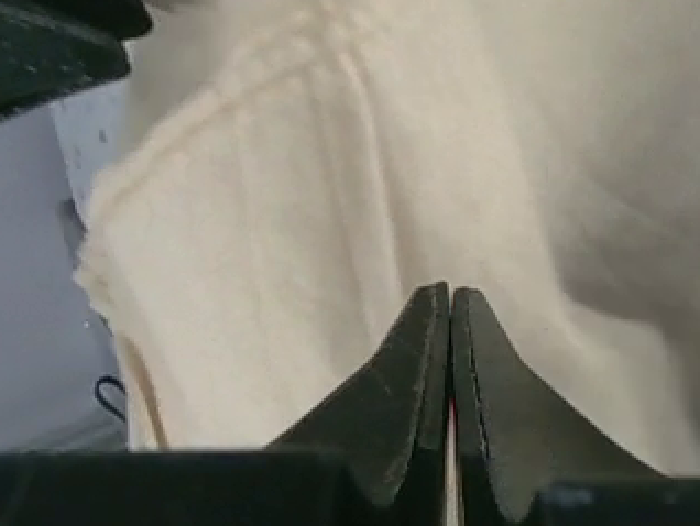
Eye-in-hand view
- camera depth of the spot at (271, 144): 20 cm
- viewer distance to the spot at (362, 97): 19 cm
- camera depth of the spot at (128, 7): 28 cm
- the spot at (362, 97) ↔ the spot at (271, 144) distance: 2 cm
